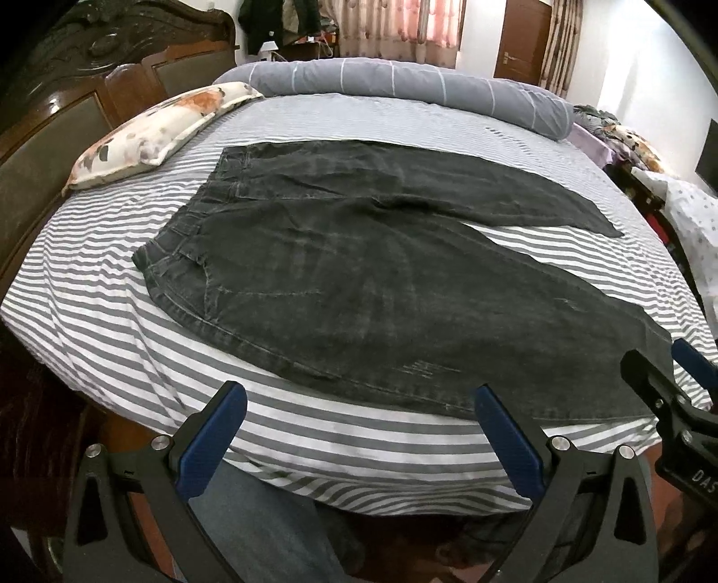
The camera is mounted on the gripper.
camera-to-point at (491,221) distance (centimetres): 34.7
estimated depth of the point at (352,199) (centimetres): 32.6
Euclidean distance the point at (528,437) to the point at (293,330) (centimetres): 19.8
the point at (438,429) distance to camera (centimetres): 20.5
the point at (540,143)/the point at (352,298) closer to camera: point at (352,298)
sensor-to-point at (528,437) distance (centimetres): 6.6
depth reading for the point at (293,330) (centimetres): 23.1
